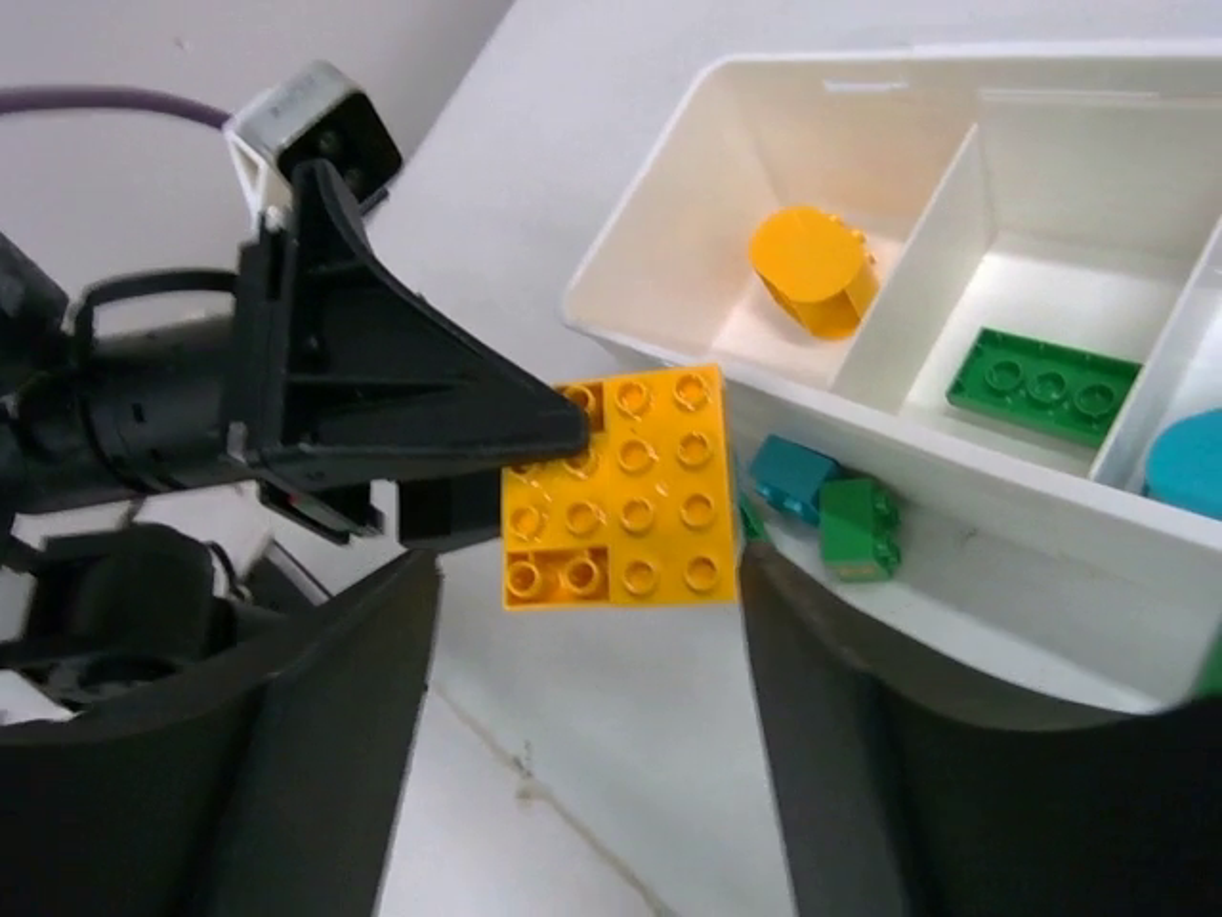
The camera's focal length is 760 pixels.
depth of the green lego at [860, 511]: 27.9 cm
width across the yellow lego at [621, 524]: 6.3 cm
